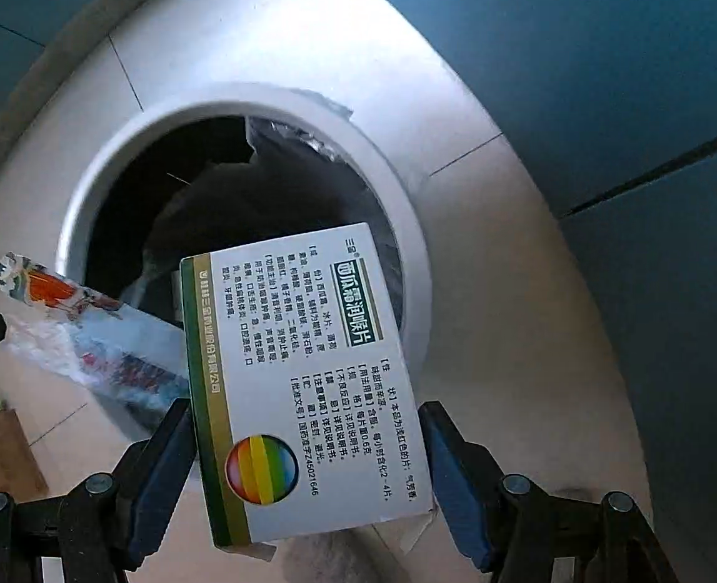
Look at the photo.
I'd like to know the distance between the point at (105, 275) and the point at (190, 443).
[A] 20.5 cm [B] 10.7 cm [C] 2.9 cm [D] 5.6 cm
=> A
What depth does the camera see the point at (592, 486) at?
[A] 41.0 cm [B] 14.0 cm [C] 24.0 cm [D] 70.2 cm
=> A
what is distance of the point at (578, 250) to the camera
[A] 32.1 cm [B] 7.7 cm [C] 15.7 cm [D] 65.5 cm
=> A
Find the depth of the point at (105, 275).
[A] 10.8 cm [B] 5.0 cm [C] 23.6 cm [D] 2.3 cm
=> C
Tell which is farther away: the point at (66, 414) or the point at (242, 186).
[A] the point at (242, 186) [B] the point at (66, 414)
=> B
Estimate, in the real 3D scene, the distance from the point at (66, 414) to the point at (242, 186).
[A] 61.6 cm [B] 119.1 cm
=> A
